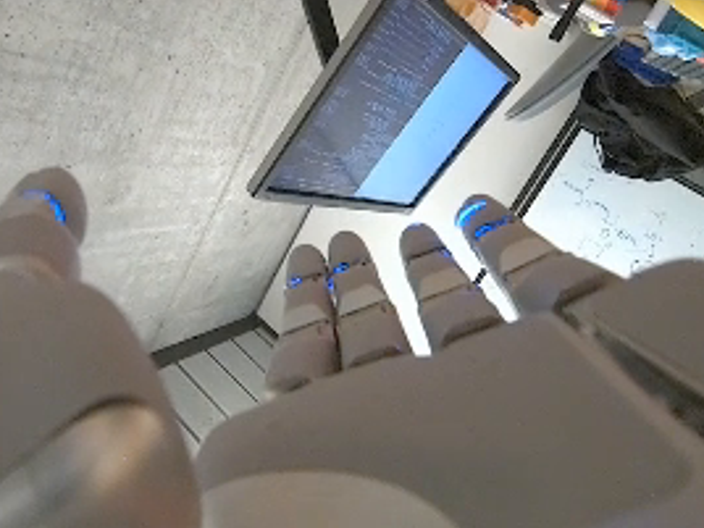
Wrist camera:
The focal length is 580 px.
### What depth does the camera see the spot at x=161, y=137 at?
156.1 centimeters from the camera.

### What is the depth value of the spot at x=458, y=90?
109.1 centimeters.

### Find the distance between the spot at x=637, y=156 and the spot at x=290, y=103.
It comes to 108.3 centimeters.

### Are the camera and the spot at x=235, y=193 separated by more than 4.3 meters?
no

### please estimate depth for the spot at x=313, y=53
The camera is 201.0 centimeters from the spot at x=313, y=53.

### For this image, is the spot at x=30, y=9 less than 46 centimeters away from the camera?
no

